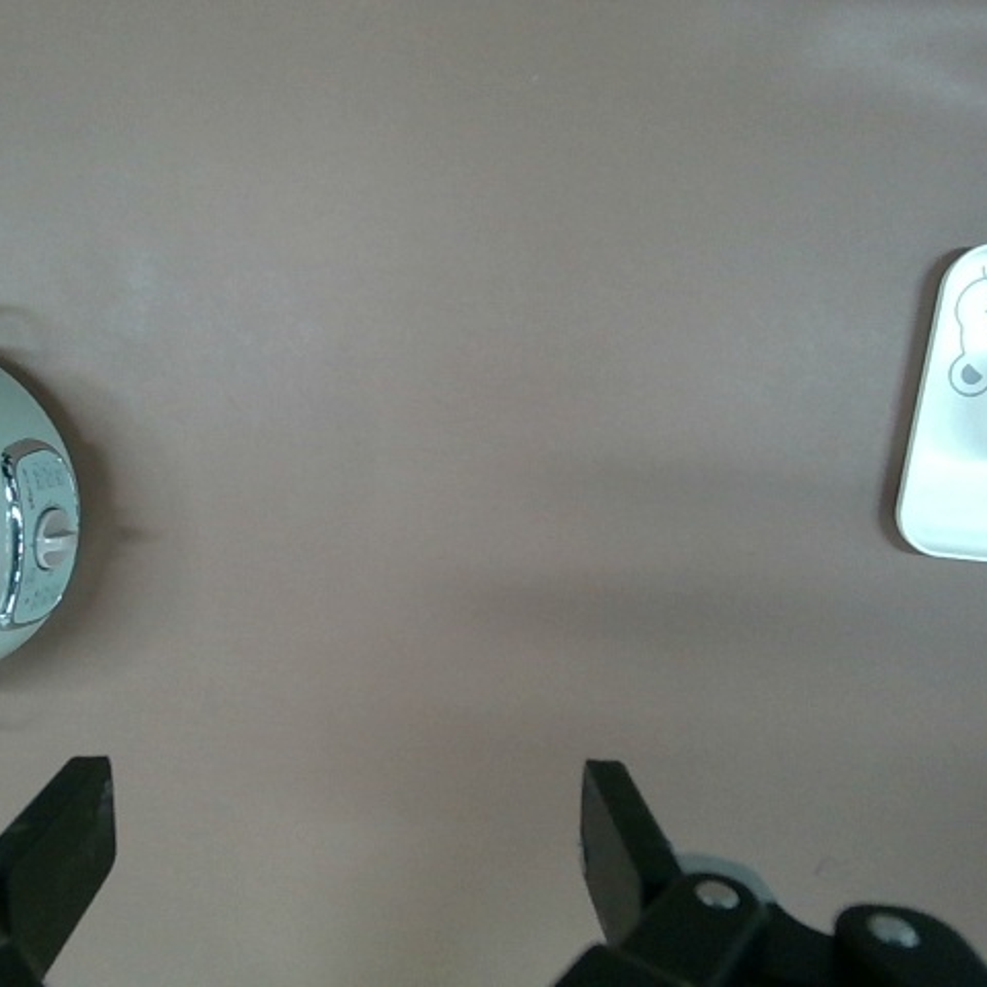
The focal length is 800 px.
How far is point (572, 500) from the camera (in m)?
0.590
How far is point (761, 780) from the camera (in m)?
0.613
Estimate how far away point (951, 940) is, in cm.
9.5
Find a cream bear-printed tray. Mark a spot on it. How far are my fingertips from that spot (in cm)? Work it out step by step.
Where the fingertips would meet: at (347, 803), depth: about 16.4 cm
Cream bear-printed tray: at (973, 502), depth: about 57.8 cm
Forward = object depth - fingertip depth = 57.8 - 16.4 = 41.4 cm
Right of the fingertips: about 43.2 cm
Down from the fingertips: about -6.2 cm
Distance = sqrt(forward^2 + right^2 + down^2) = sqrt(41.4^2 + 43.2^2 + (-6.2)^2) = 60.2 cm
